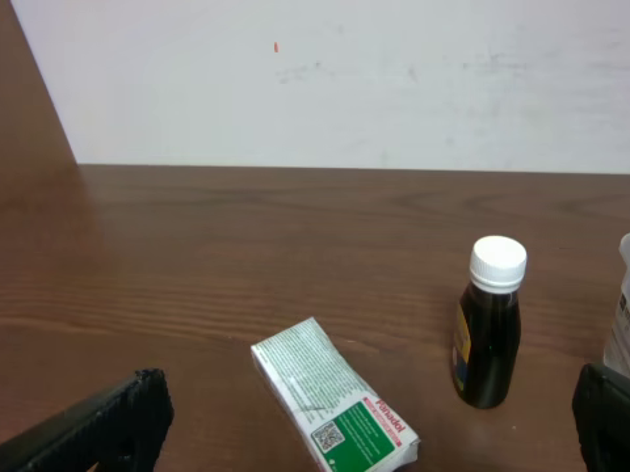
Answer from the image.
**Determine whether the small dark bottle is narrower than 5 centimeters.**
yes

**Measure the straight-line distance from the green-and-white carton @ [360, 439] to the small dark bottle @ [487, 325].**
roughly 9.4 centimeters

